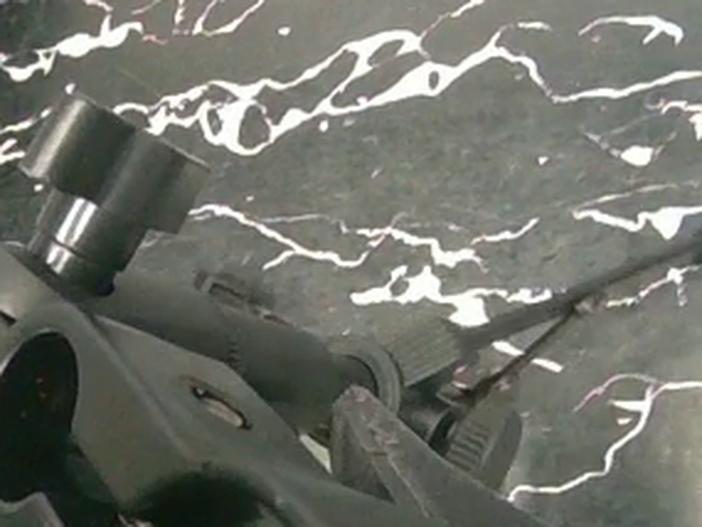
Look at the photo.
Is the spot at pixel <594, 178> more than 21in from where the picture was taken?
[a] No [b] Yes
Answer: [a]
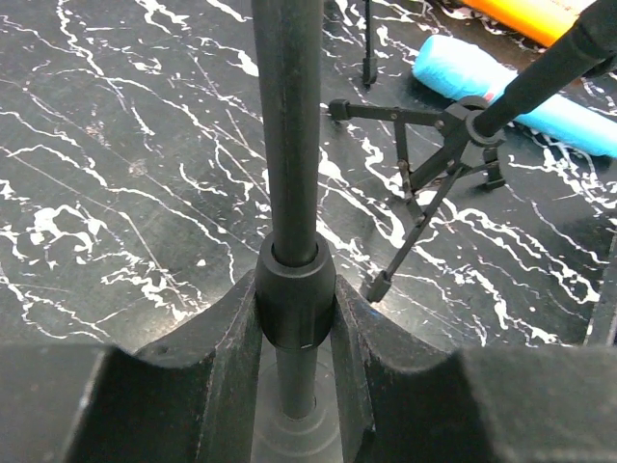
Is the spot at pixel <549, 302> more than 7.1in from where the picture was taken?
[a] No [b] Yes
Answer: [b]
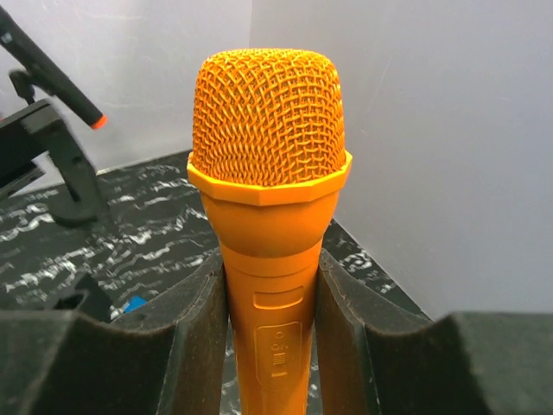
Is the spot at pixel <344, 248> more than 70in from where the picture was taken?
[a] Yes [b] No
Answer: [b]
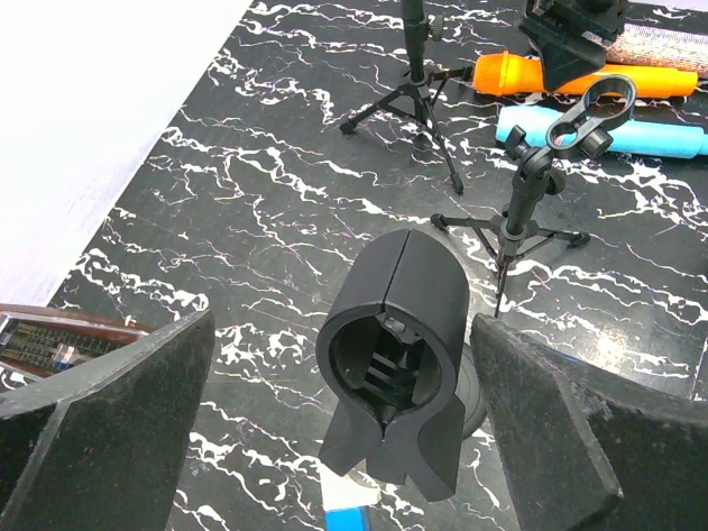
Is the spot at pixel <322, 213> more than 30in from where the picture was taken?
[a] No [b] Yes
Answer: [a]
